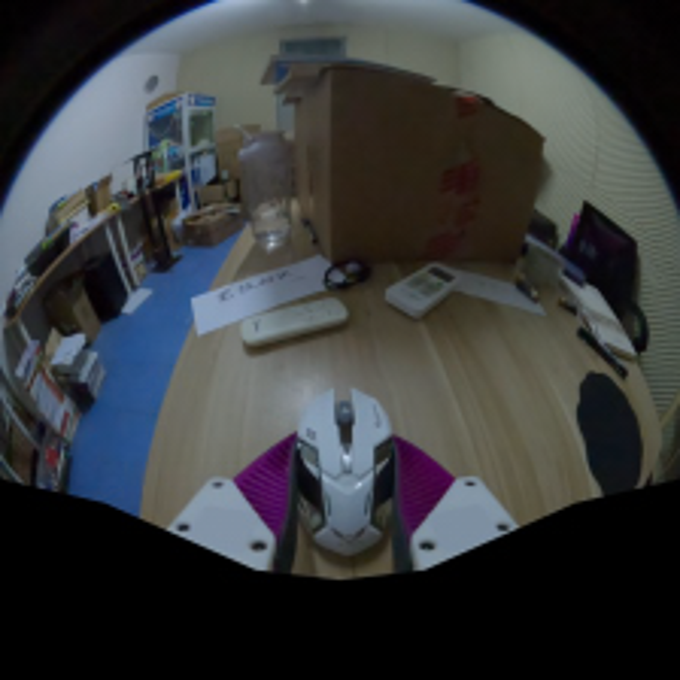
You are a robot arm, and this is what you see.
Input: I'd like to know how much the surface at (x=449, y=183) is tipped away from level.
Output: approx. 89°
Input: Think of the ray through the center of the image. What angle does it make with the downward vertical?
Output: approx. 46°
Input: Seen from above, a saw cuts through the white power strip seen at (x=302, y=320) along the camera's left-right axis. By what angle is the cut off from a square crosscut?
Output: approx. 67°
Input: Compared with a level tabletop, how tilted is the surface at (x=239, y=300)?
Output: approx. 1°
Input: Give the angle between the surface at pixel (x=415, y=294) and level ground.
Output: approx. 2°
